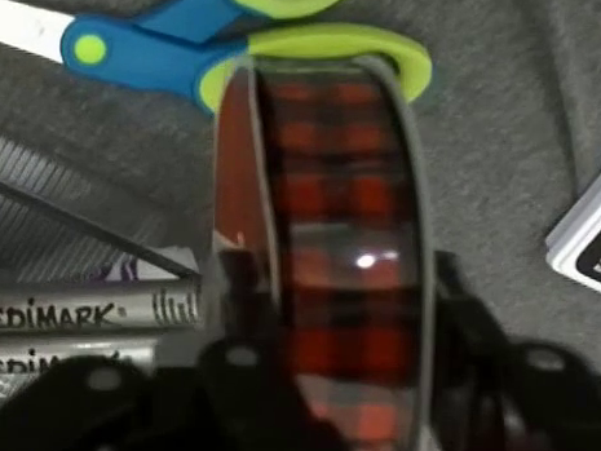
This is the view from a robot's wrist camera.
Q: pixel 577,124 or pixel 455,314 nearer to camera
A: pixel 455,314
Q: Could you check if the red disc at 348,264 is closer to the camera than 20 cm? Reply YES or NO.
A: YES
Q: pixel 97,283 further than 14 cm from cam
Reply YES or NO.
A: YES
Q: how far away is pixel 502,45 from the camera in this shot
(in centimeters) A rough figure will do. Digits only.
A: 34
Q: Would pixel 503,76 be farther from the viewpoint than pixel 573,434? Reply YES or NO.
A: YES
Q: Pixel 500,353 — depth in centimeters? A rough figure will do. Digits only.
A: 14
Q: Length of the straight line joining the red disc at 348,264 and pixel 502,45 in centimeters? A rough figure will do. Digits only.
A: 20
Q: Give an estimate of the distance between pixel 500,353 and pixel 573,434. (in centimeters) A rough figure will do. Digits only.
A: 3
